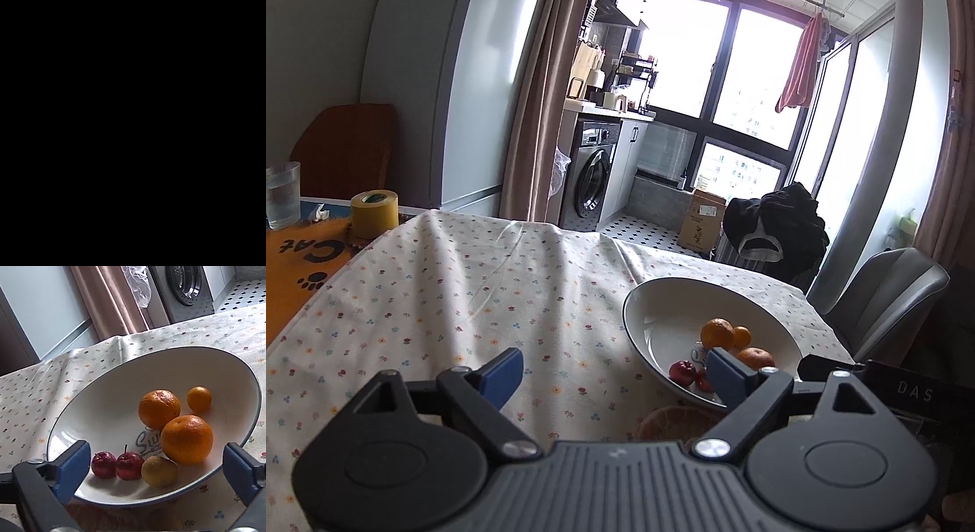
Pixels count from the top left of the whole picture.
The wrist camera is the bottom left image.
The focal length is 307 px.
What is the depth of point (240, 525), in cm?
6.0
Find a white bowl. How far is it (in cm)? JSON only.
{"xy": [105, 406], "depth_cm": 33.8}
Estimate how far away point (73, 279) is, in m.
1.196
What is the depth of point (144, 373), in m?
0.351
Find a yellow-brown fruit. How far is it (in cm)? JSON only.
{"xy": [159, 471], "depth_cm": 22.7}
